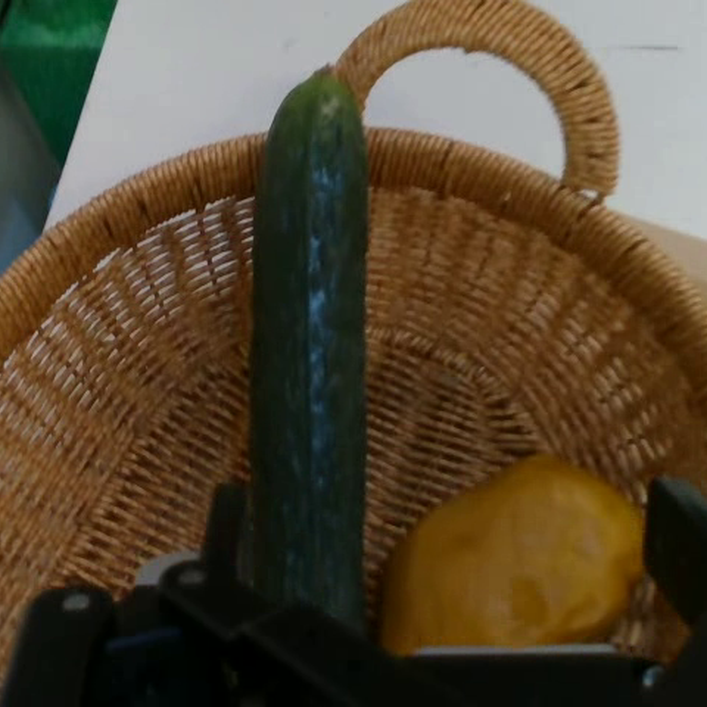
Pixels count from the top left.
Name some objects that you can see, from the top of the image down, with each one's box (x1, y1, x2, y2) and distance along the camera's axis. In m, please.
1. green cucumber: [250, 71, 368, 630], 0.275 m
2. yellow mango: [380, 455, 644, 655], 0.262 m

